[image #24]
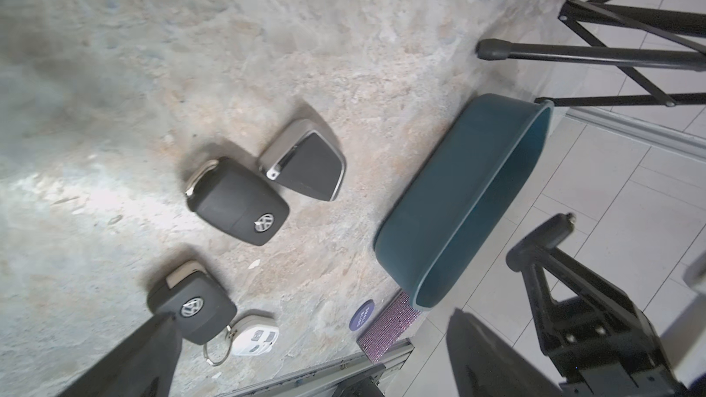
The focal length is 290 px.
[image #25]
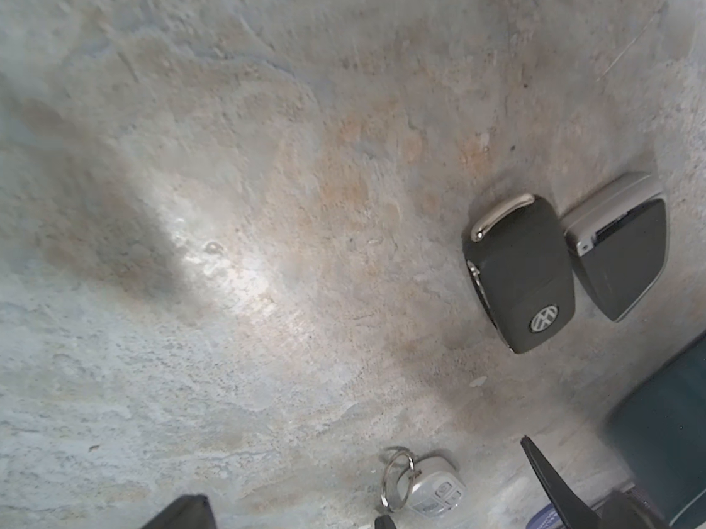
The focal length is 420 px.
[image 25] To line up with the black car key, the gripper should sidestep right.
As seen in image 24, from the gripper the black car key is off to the left.
